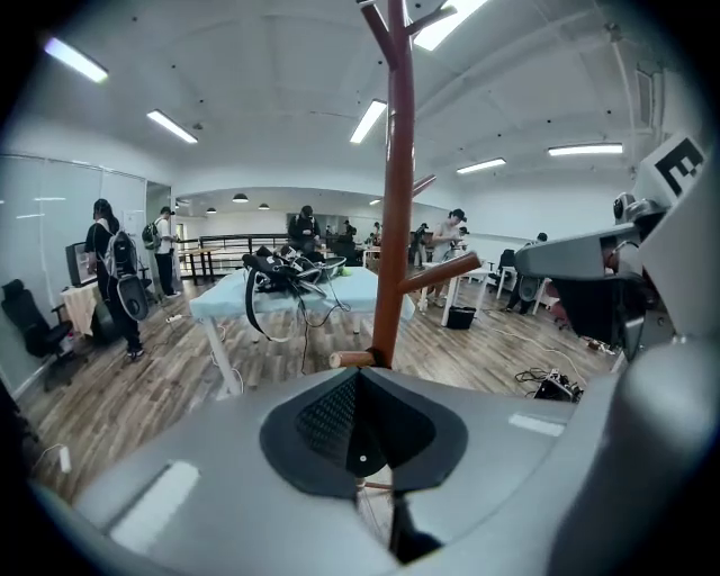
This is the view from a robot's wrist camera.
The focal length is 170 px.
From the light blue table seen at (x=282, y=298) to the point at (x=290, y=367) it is 0.8 m.
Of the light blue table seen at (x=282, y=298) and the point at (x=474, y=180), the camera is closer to the light blue table seen at (x=282, y=298).
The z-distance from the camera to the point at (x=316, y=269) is 0.9 m.
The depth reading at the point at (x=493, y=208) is 3.5 m.
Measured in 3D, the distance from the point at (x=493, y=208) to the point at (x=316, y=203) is 5.1 m.
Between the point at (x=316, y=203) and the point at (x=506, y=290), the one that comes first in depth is the point at (x=506, y=290).
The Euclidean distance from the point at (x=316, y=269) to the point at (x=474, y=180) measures 5.4 m.
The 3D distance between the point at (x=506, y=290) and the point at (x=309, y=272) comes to 4.9 m.
